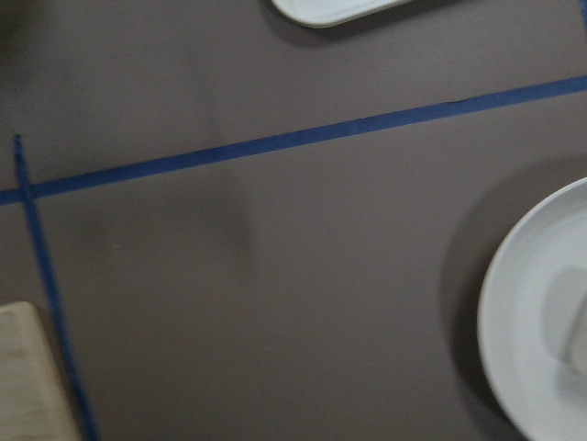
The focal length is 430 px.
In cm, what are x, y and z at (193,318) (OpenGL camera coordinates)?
(-7.0, -6.6, -29.6)

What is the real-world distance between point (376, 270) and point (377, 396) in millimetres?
87

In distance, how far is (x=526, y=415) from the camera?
10.91 inches

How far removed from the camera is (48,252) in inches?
11.76

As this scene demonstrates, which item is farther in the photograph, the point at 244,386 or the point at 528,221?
the point at 244,386

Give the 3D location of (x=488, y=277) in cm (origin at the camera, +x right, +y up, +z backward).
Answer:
(12.0, -3.3, -26.2)

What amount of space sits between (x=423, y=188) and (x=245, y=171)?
0.121 meters

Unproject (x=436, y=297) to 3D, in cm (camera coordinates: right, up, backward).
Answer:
(9.6, -5.0, -28.9)

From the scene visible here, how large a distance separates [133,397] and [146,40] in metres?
0.247

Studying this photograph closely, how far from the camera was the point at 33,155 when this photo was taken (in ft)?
0.971

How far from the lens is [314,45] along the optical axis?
28.6cm

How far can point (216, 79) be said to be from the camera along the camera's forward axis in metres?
0.290

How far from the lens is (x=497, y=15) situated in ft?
0.923

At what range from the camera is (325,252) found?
29.1 cm

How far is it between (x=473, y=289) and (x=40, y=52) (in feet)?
1.110

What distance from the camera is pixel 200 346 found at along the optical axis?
29.6 centimetres

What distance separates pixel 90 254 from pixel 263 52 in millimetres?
183

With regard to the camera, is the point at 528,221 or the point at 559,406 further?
the point at 559,406

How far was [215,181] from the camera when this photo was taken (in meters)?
0.292

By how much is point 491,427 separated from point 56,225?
0.331 m
